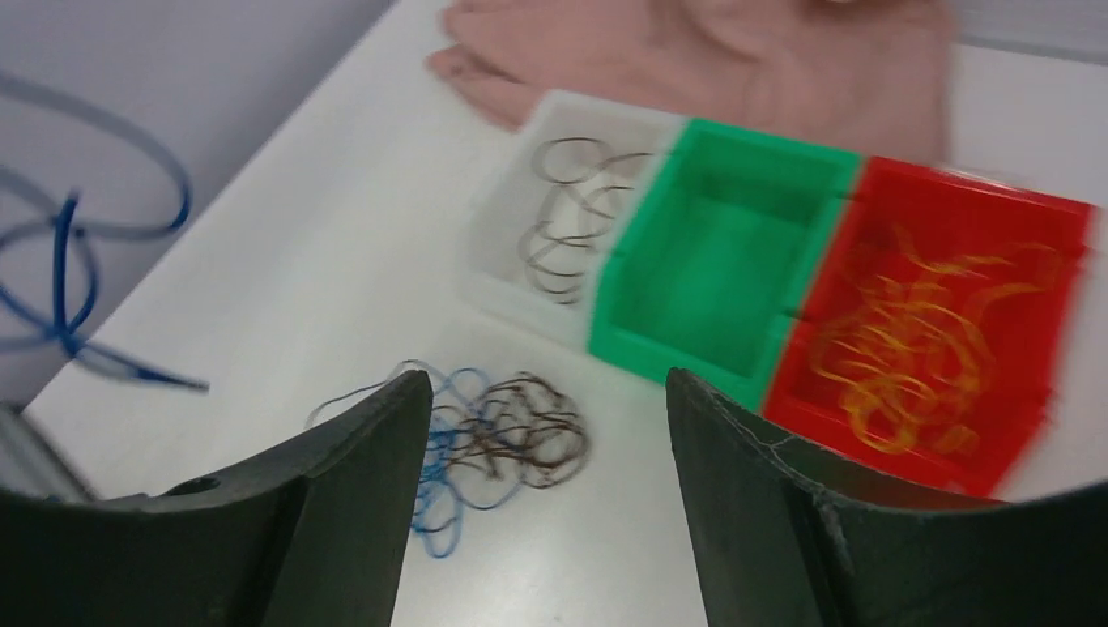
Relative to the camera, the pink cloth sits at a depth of 477 mm.
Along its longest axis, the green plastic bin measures 172 mm.
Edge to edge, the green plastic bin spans 117 mm.
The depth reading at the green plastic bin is 436 mm.
